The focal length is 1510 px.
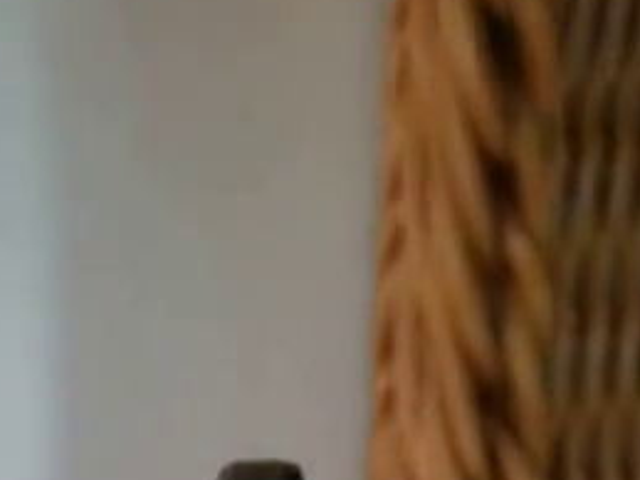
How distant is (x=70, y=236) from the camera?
8.30 inches

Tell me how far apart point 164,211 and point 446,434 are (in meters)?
0.066

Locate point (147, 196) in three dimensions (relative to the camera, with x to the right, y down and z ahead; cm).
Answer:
(-2.4, -0.6, 21.4)

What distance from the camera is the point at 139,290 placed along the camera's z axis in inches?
8.51

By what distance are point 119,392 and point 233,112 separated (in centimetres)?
4.3

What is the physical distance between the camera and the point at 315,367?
22.8 cm

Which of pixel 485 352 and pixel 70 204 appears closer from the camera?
pixel 485 352

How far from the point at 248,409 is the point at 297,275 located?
0.021 m

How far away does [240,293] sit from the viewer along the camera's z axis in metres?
0.222

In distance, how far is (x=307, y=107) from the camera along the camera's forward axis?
0.219 meters

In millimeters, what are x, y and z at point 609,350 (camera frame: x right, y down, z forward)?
(43, 16, 231)

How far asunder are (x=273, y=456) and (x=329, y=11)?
0.067 meters

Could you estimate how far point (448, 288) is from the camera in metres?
0.161

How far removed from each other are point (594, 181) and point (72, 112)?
7.6 centimetres

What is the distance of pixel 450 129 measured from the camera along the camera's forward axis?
15.7 cm

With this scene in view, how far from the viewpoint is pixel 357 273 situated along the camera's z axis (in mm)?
227

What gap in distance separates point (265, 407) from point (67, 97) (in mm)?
55

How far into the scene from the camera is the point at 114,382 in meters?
0.218

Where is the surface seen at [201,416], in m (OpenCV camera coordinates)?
(-0.017, 0.026, 0.223)
